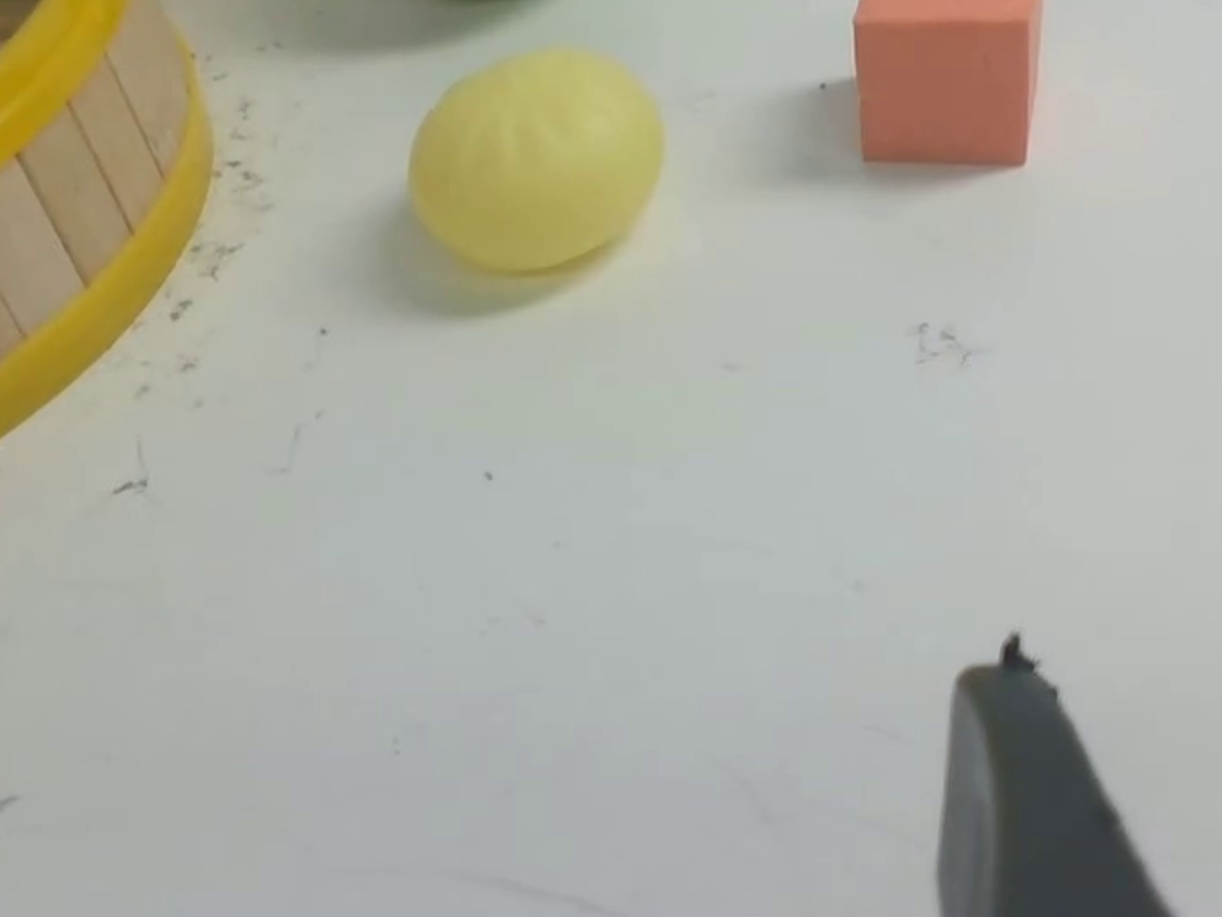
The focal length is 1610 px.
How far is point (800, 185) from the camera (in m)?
0.34
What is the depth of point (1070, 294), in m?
0.29
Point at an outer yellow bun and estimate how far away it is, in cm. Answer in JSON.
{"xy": [544, 137], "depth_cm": 31.0}
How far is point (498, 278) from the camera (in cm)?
33.6
